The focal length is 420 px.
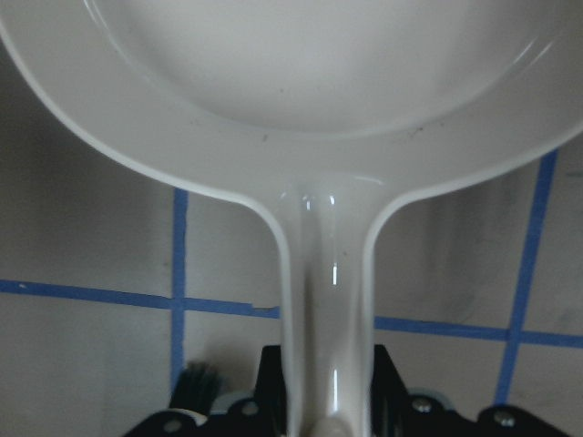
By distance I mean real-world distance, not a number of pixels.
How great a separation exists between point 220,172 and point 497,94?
0.11 meters

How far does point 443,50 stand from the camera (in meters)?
0.17

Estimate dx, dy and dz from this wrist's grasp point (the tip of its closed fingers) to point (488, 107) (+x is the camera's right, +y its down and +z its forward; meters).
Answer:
(0.064, -0.101, 0.003)

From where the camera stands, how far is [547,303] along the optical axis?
11.63 inches

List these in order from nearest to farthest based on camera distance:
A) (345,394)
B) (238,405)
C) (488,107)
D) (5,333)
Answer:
(238,405) → (345,394) → (488,107) → (5,333)

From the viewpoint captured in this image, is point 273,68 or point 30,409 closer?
point 273,68

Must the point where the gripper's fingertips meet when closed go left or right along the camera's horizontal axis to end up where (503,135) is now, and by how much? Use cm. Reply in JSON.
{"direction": "right", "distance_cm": 6.1}

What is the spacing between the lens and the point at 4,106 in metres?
0.28

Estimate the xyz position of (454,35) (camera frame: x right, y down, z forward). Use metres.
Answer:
(0.066, -0.075, 0.172)

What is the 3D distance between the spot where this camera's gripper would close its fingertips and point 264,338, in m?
0.15

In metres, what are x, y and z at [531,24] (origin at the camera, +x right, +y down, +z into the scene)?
(0.094, -0.077, 0.165)

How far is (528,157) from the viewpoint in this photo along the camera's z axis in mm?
132

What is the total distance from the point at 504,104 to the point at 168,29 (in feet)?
0.45

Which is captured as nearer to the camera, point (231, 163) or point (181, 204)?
point (231, 163)

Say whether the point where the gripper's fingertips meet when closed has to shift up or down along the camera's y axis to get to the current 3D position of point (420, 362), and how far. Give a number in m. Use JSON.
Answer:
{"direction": "down", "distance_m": 0.046}

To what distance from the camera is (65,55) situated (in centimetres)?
14.4

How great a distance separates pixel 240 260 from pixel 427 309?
5.40 inches

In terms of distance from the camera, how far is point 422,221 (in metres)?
0.29

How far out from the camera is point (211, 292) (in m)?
0.30

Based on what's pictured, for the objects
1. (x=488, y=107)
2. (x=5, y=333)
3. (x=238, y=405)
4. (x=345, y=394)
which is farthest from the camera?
(x=5, y=333)

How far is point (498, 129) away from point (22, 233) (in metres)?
0.31

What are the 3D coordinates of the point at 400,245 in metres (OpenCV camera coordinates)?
(0.074, 0.018, 0.291)

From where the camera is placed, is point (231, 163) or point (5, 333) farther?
point (5, 333)

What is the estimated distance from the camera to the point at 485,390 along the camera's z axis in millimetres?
309

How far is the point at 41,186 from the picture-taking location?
293mm

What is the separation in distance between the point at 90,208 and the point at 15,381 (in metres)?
0.15

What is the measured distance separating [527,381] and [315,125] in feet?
0.85
